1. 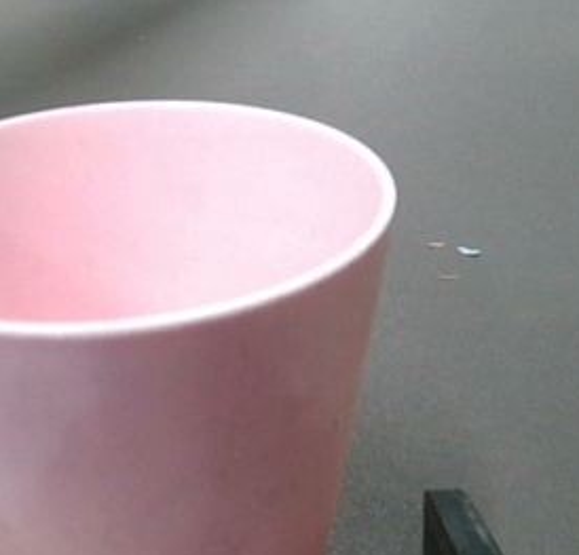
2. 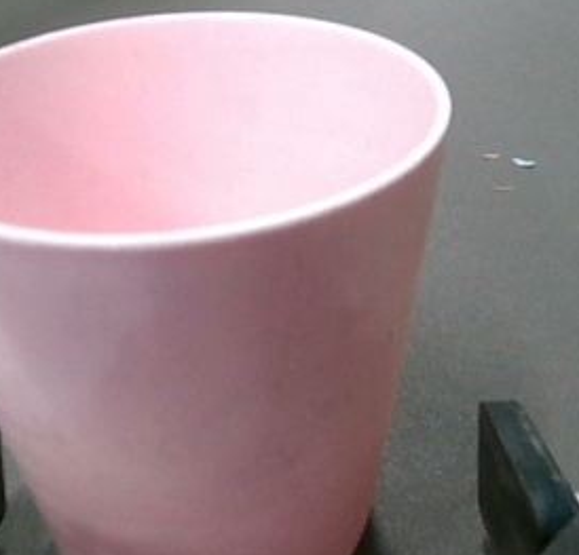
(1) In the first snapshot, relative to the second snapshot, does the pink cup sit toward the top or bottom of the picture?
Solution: bottom
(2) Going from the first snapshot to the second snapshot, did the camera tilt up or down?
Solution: down
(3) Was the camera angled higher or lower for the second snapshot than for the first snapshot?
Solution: lower
